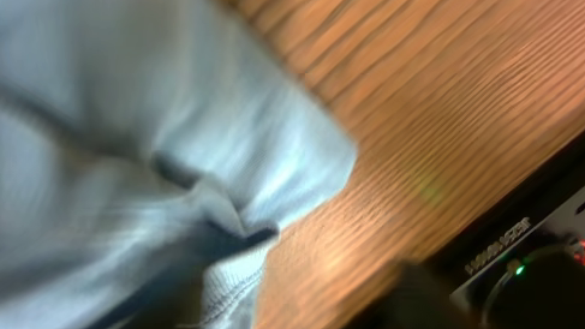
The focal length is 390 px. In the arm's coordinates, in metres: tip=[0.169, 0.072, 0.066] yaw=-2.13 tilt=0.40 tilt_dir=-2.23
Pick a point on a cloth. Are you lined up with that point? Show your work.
Cloth: at (130, 148)
Where the gripper would land: (232, 146)
Offset right in the image: about -0.037 m
Offset up in the image: about 0.005 m
Image right, in the arm's axes = (cos(yaw), sin(yaw)) = (cos(-2.13), sin(-2.13)) = (-0.531, -0.848)
Image up, in the arm's axes = (-sin(yaw), cos(yaw)) = (0.848, -0.531)
Move = offset right * image right + offset up * image up = -0.037 * (-0.531, -0.848) + 0.005 * (0.848, -0.531) = (0.024, 0.029) m
New position = tip + move = (0.169, 0.072) + (0.024, 0.029) = (0.193, 0.101) m
Length of the move = sqrt(0.024^2 + 0.029^2) = 0.038 m
Lined up (within 0.02 m)? 0.038 >= 0.02, so no
